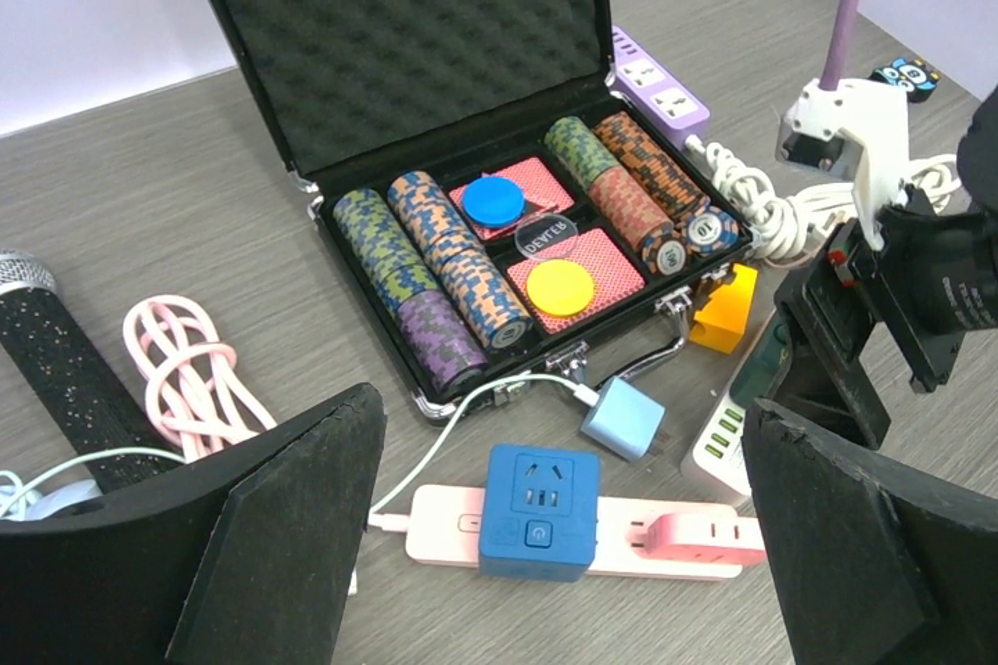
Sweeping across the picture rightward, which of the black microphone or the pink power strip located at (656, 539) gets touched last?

the pink power strip

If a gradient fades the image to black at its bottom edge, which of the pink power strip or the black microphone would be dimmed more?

the pink power strip

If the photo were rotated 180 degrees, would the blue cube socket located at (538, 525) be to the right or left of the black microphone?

left

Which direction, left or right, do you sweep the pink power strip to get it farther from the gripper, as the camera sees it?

right

